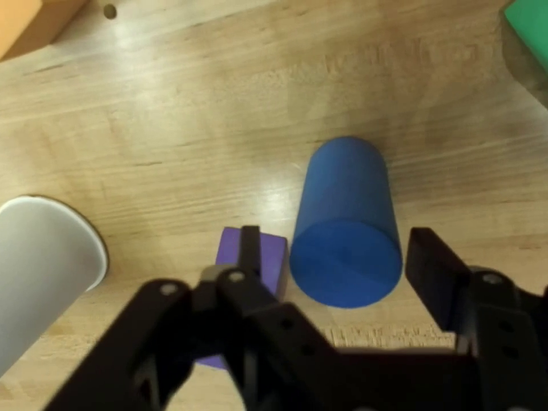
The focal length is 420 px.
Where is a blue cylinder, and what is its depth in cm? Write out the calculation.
Location: (345, 249)
Endpoints: (296, 222), (395, 222)
Size in the image = 395 - 296 = 99 px
Real size: about 3.3 cm
Distance = focal length * real size / size in the image = 420 * 3.3 / 99 = 14.0 cm
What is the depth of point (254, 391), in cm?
10.3
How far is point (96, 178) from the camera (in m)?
0.244
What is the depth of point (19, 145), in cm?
24.3
